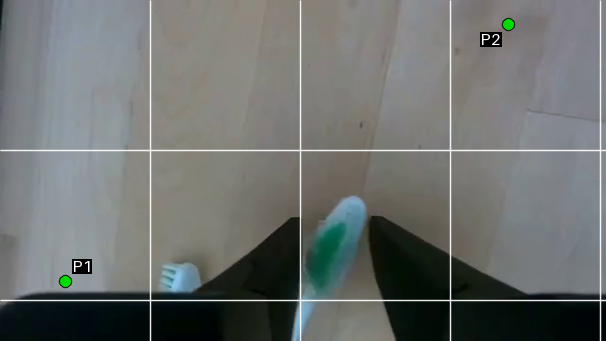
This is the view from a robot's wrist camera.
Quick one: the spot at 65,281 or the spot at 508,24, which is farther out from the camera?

The spot at 65,281

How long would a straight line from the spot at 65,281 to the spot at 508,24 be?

0.199 m

